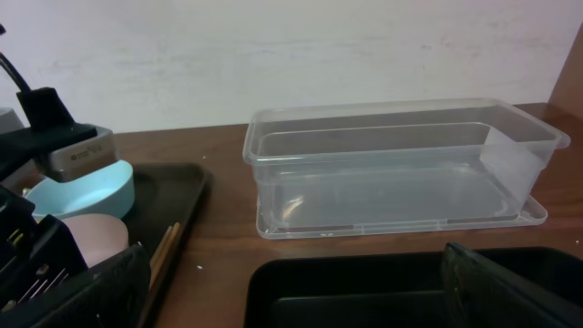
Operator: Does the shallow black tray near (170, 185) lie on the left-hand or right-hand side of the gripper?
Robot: left
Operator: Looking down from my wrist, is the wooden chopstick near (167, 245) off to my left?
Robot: yes
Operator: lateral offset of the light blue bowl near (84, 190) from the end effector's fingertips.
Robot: 11.3 inches left
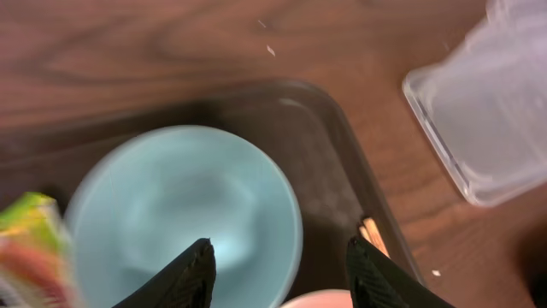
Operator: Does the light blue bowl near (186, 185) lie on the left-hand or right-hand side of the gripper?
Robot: left
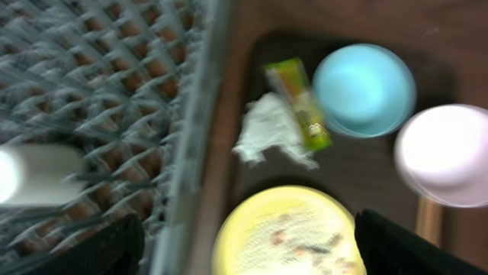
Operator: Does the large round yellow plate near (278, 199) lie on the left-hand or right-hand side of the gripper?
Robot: right
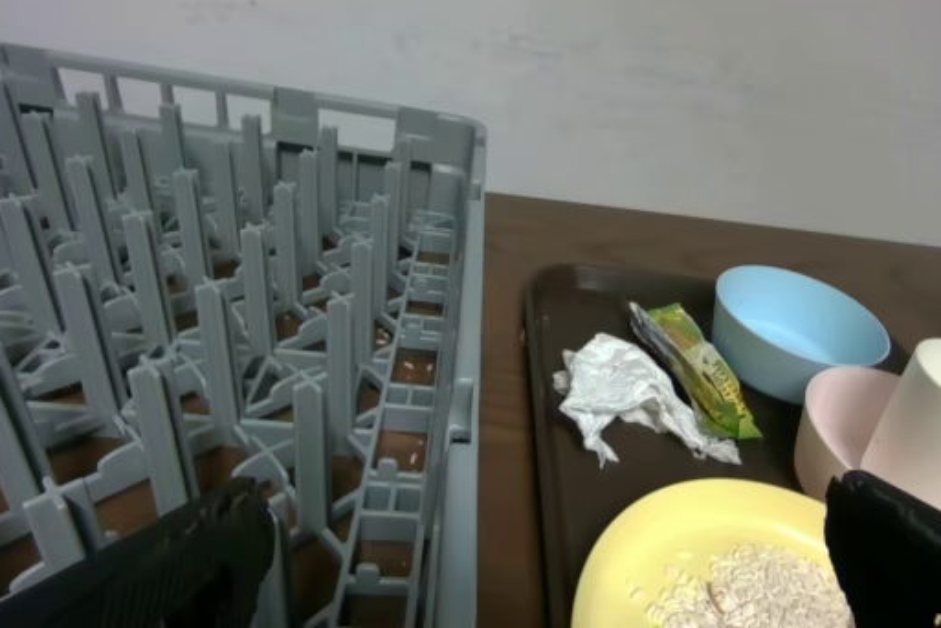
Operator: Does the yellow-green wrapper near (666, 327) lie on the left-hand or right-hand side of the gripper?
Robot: right
